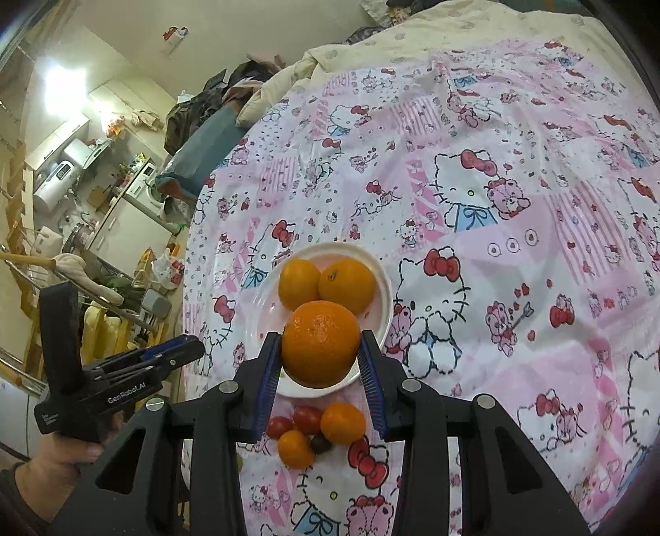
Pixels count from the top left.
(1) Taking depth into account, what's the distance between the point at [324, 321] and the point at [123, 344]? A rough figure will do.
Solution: approx. 176cm
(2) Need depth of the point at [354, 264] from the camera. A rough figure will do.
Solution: approx. 27cm
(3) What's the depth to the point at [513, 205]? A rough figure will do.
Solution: approx. 21cm
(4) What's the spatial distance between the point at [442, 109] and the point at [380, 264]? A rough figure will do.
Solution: approx. 30cm
